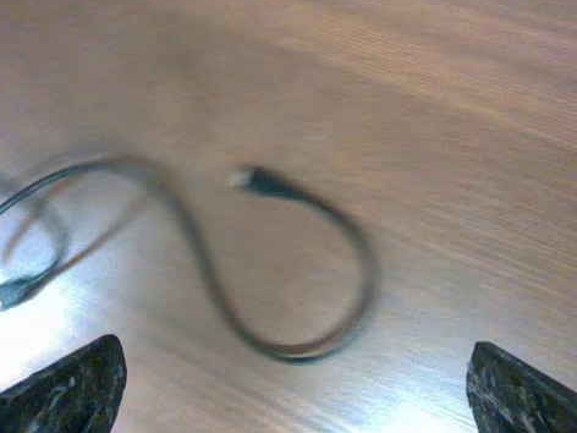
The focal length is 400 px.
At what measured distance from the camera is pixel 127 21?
1.008 feet

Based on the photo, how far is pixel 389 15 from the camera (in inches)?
10.66

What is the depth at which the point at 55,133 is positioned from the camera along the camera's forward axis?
32.6 cm

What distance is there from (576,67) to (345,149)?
159 millimetres

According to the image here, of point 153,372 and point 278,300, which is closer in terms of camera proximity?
point 278,300

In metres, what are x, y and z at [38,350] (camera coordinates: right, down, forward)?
(-0.214, 0.115, 0.345)

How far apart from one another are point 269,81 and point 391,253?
6.04 inches

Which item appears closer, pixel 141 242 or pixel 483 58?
pixel 483 58

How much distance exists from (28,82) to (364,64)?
271mm

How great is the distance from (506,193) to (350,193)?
0.349 ft

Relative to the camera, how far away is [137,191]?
31.6 cm

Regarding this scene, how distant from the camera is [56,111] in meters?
0.324

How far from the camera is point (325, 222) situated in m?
0.290

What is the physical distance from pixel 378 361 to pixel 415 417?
4.9 cm

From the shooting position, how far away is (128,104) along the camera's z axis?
1.023ft

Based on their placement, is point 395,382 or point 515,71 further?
point 395,382

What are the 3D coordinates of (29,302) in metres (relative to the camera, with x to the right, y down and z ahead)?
(-0.220, 0.073, 0.342)

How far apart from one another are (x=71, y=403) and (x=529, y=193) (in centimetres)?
28.2

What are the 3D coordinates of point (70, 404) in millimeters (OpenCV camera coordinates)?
(-41, 35, 75)

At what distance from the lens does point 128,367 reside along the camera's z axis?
1.081 ft

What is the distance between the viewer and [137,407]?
0.331 meters
